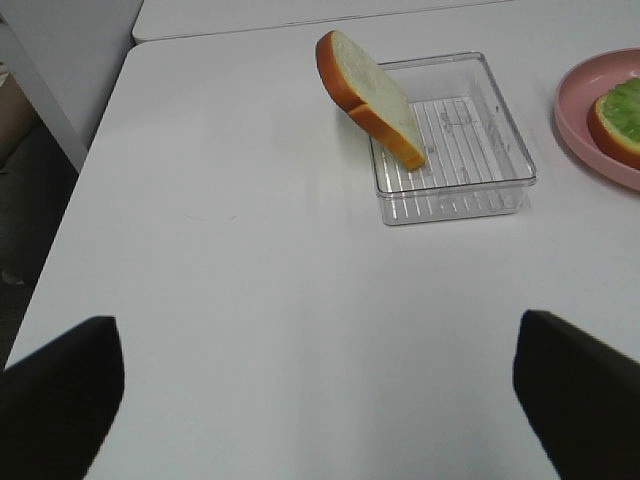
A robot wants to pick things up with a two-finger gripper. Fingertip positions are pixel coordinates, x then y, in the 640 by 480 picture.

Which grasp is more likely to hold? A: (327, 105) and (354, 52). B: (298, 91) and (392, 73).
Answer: B

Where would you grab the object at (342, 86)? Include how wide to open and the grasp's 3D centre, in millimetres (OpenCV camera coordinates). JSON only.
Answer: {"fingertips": [[313, 76], [412, 75]], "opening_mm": 90, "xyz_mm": [40, -129, 450]}

